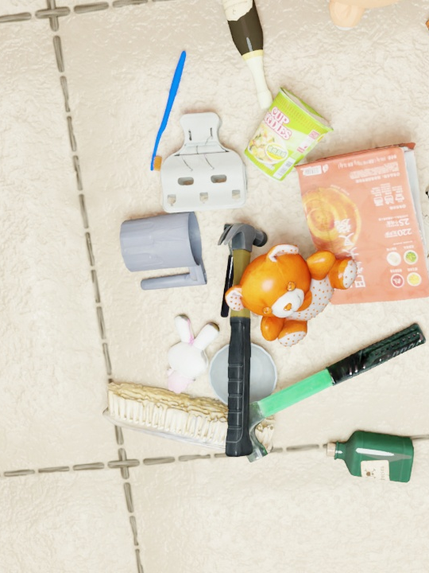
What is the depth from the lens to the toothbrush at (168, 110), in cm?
108.7
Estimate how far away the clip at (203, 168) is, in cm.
108.4
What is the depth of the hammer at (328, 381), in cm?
109.1
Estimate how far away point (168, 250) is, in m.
1.055
